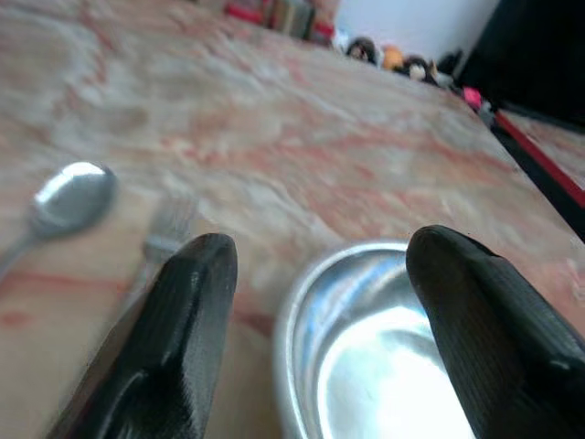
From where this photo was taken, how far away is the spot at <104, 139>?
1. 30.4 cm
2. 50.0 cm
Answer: 1.
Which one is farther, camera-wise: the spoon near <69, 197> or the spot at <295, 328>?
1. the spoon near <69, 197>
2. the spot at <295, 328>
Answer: 1.
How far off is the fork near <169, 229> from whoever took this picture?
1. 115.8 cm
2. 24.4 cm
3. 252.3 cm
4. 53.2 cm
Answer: 2.
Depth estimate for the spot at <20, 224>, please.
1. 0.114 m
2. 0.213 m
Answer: 2.
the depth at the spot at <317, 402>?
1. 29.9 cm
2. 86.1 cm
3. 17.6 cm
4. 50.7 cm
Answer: 3.
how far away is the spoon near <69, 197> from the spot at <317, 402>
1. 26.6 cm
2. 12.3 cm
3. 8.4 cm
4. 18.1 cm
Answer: 4.
